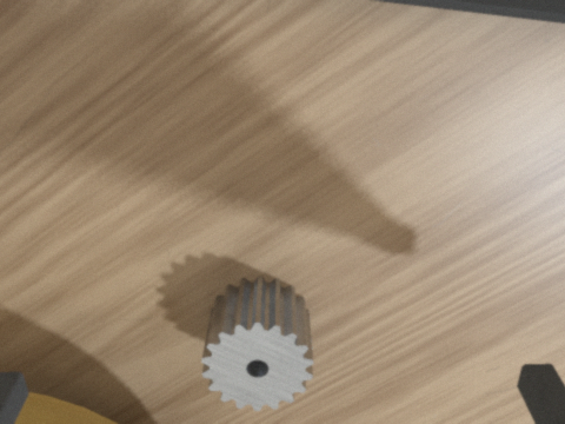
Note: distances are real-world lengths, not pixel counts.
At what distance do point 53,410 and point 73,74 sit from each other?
3.21 inches

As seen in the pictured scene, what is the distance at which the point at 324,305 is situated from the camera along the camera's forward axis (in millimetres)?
160

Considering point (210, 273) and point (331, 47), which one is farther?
point (210, 273)

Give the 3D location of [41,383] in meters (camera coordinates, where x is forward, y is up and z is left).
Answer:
(0.171, -0.051, 0.072)

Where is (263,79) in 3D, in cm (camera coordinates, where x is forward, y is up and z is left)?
(13.2, 3.1, 0.4)

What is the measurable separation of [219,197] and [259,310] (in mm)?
30

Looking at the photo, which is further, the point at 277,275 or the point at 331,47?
the point at 277,275

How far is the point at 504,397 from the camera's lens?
0.572ft

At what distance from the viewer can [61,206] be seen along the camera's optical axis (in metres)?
0.146

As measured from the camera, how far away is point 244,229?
0.149 metres

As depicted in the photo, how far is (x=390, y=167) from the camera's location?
0.142 m

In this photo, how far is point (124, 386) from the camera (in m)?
0.172

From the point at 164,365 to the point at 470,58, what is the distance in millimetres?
118

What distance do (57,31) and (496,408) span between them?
160 mm

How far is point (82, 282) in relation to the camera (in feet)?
0.511

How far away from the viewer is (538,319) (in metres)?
0.162
